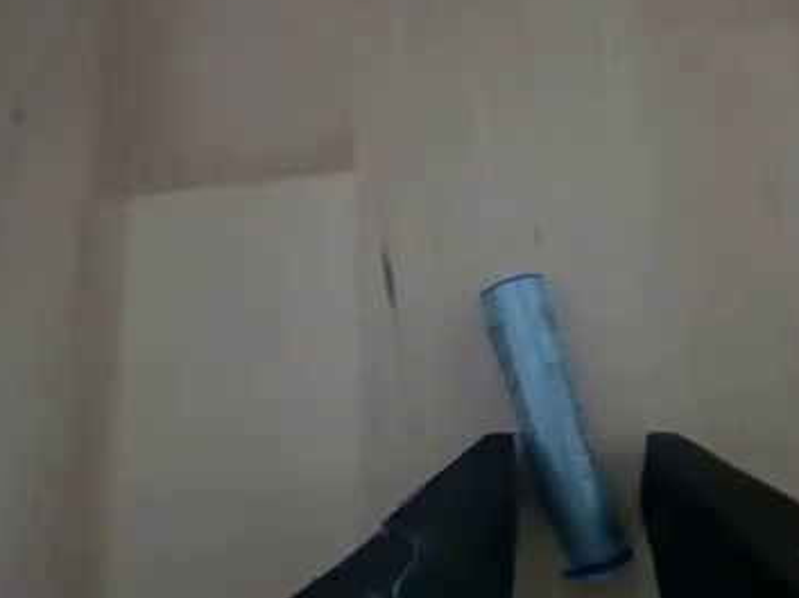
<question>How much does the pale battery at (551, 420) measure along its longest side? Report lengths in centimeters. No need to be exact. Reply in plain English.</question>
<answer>In real life, the pale battery at (551, 420) is about 4 centimeters long.</answer>
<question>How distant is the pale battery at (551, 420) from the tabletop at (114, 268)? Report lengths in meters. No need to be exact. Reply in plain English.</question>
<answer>The Euclidean distance from the tabletop at (114, 268) to the pale battery at (551, 420) measures 0.08 meters.</answer>
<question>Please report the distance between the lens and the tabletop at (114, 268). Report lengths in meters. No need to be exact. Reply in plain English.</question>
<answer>The tabletop at (114, 268) appears at a camera distance of 0.12 meters.</answer>
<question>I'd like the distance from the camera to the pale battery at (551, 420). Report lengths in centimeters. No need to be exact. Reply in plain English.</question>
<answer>From the lens, the pale battery at (551, 420) is about 10 centimeters away.</answer>
